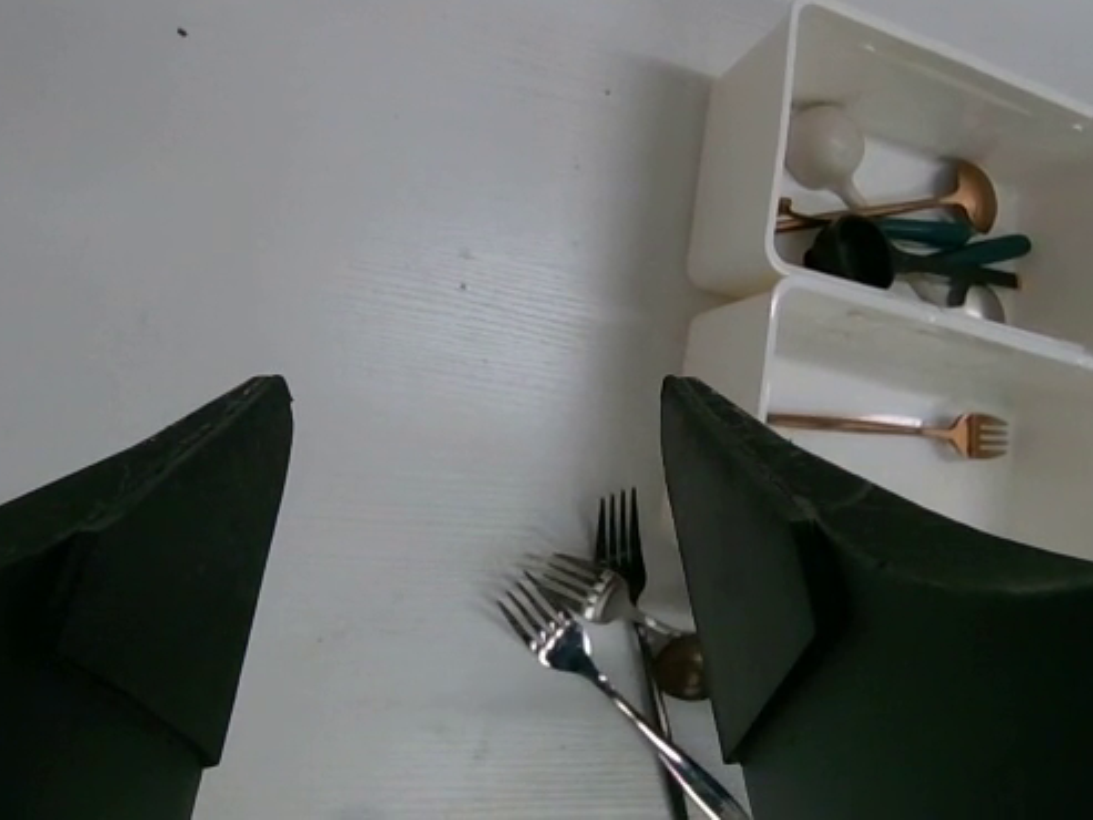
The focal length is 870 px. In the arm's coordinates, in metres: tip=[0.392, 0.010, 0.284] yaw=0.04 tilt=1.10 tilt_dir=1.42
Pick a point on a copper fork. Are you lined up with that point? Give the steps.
Copper fork: pixel (896, 424)
Going straight down, the gripper lands at: (297, 433)
Gap right in the picture ≈ 0.341 m
Gap up in the picture ≈ 0.004 m
Picture right, in the arm's axes = (cos(yaw), sin(yaw)) = (cos(0.04), sin(0.04)) = (0.999, 0.040)
Picture up, in the arm's axes = (-sin(yaw), cos(yaw)) = (-0.040, 0.999)
Move = gap right × picture right + gap up × picture up = 0.341 × (0.999, 0.040) + 0.004 × (-0.040, 0.999) = (0.340, 0.018) m
Target = tip + move = (0.392, 0.010) + (0.340, 0.018) = (0.732, 0.028) m
Length of the move = √(0.340² + 0.018²) = 0.340 m
Lined up (within 0.02 m)? 0.340 ≥ 0.02, so no
